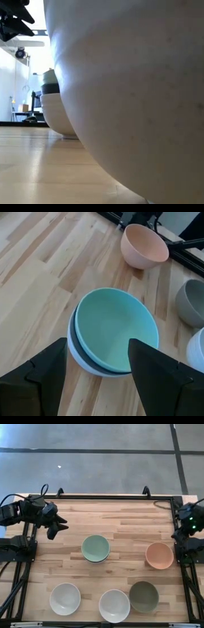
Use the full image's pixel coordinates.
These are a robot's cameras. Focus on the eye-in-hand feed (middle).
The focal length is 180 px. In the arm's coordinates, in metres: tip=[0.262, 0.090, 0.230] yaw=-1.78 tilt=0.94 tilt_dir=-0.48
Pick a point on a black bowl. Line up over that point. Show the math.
Black bowl: pixel (82, 354)
Spot straight below the gripper: (40, 399)
Error right in the picture: about 0.044 m
Error up in the picture: about 0.054 m
Picture right, in the arm's axes = (cos(yaw), sin(yaw)) = (cos(-1.78), sin(-1.78)) = (-0.208, -0.978)
Picture up, in the arm's axes = (-sin(yaw), cos(yaw)) = (0.978, -0.208)
Move = error right * picture right + error up * picture up = 0.044 * (-0.208, -0.978) + 0.054 * (0.978, -0.208) = (0.044, -0.054) m
Goal = tip + move = (0.262, 0.090) + (0.044, -0.054) = (0.306, 0.036) m
Length of the move = sqrt(0.044^2 + (-0.054)^2) = 0.070 m
Lined up already (within 0.02 m)? 0.070 >= 0.02, so no
